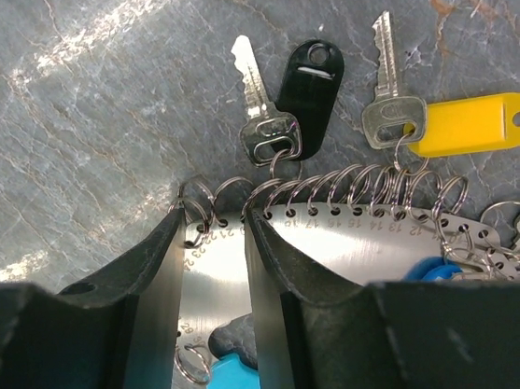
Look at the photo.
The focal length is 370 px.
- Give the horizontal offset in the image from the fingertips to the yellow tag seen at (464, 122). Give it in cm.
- 10.0cm to the right
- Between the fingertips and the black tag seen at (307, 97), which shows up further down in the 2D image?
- the fingertips
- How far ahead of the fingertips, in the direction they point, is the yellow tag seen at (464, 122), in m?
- 0.026m
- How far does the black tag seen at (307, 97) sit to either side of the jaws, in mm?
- 37mm to the right
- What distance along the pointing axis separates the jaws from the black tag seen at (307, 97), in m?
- 0.033m
